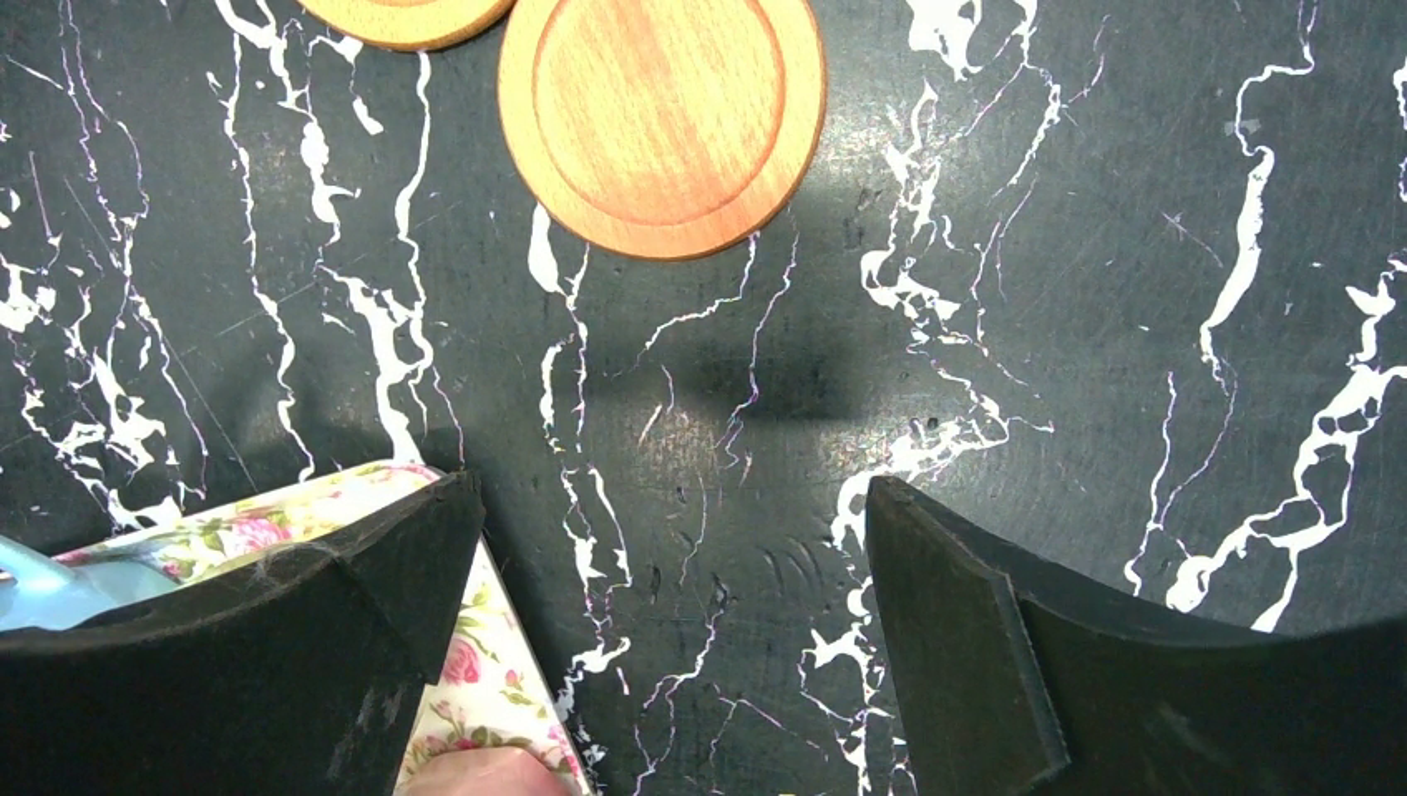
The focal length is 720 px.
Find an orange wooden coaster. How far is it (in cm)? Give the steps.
Position in the image: (661, 92)
Opposite edges: (505, 129), (818, 129)
Apparent size = 818 - 505 = 313 px
Real size ≈ 8.7 cm
Depth = focal length · real size / apparent size = 720 · 8.7 / 313 = 20.0 cm
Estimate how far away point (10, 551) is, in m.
0.20
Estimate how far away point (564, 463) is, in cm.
23.3
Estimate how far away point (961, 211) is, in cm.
20.2
